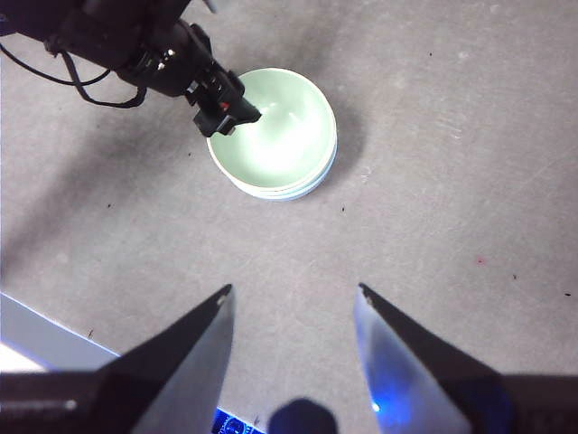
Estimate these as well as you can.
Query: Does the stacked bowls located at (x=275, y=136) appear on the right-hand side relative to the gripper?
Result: no
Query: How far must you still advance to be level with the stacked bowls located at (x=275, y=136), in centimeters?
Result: 39.0 cm from the fingertips.
